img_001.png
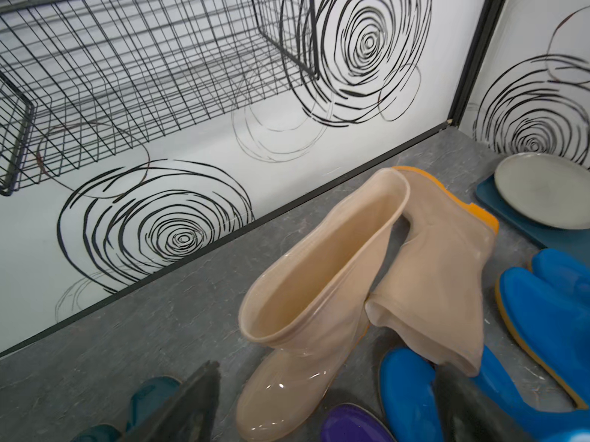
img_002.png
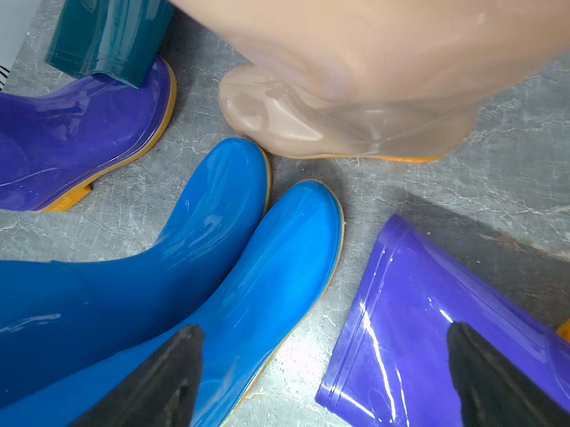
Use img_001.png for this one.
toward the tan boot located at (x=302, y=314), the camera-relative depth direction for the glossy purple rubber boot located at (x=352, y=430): closer
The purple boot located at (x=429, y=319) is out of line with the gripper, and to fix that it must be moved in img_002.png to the left.
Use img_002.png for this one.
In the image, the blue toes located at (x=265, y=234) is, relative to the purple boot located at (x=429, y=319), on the left.
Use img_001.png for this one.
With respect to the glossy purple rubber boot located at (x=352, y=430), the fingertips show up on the left side of the frame.
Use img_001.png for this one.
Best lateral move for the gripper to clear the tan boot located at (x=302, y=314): right.
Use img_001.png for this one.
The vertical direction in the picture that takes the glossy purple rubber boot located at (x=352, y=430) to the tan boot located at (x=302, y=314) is up.
